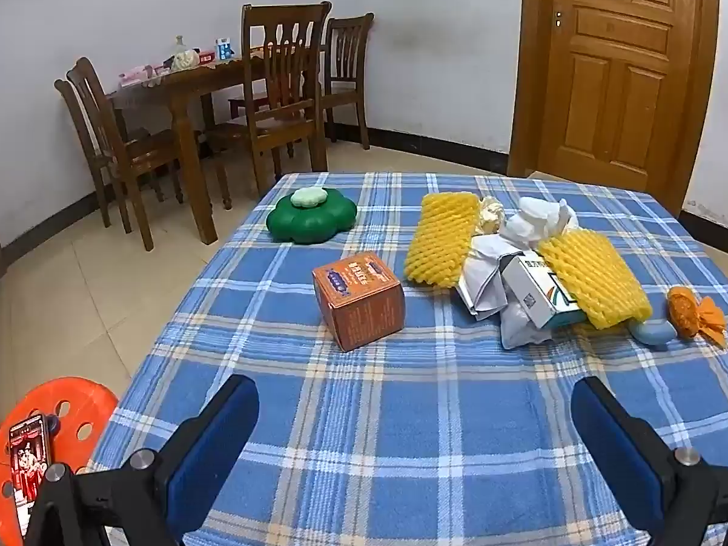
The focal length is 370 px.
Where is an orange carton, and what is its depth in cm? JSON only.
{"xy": [358, 300], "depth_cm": 23.3}
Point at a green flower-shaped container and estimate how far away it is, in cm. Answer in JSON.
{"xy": [310, 218], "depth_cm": 35.3}
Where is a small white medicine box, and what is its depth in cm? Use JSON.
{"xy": [543, 290], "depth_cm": 22.7}
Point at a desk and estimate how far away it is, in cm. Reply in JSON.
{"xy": [422, 476], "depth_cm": 17.7}
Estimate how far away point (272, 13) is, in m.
1.012
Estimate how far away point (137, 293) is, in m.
1.147
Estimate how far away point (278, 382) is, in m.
0.225
